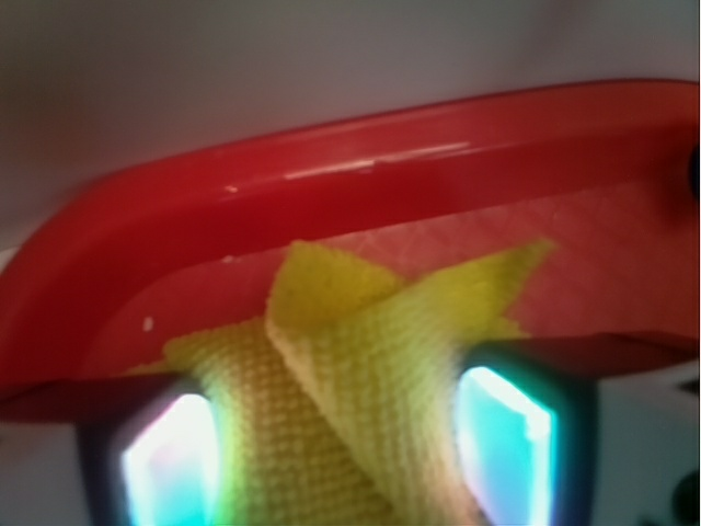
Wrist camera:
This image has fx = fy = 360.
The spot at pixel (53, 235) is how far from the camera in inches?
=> About 2.8 in
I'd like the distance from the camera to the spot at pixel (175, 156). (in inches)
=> About 2.9 in
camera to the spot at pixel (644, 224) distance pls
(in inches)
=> About 3.4 in
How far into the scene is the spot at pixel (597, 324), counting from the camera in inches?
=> About 3.3 in
